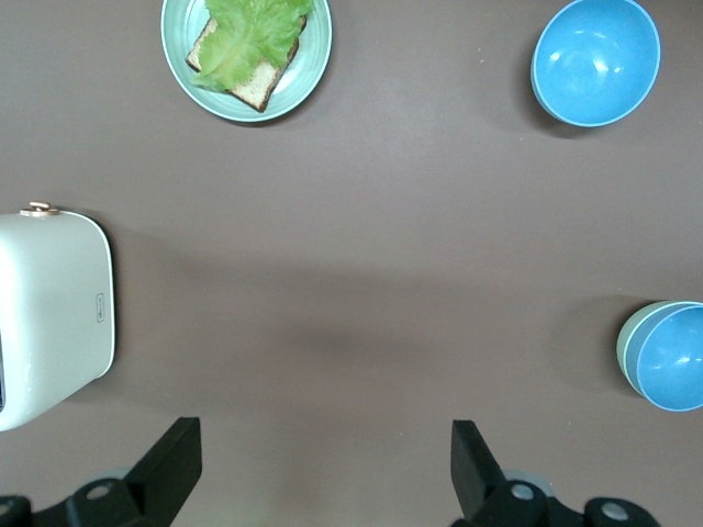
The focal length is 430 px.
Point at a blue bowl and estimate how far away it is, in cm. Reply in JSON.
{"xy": [677, 359], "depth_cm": 55.6}
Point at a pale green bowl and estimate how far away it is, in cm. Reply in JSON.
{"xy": [625, 349], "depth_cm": 53.2}
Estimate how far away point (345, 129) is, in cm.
52.5
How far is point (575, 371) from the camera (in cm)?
57.9
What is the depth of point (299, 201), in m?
0.543
